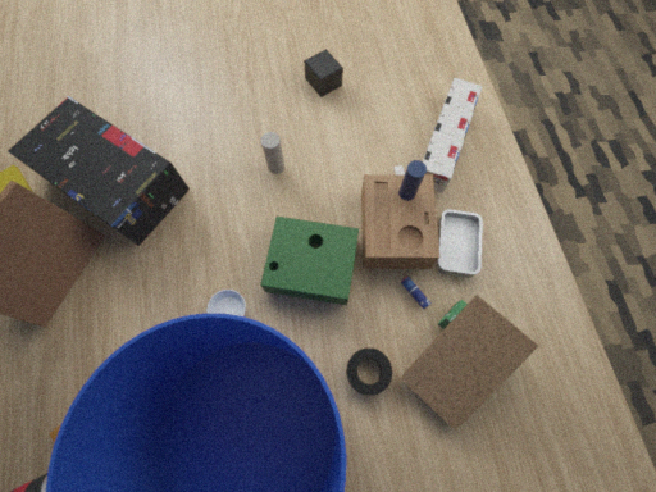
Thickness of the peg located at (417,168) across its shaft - 1.0 inches
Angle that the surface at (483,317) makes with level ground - 24°
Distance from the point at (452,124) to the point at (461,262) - 8.3 inches
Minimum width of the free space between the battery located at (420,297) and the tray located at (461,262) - 1.6 inches
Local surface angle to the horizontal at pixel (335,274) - 0°
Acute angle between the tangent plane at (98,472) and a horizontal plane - 90°
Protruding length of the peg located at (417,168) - 2.6 inches
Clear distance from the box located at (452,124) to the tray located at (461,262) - 1.4 inches
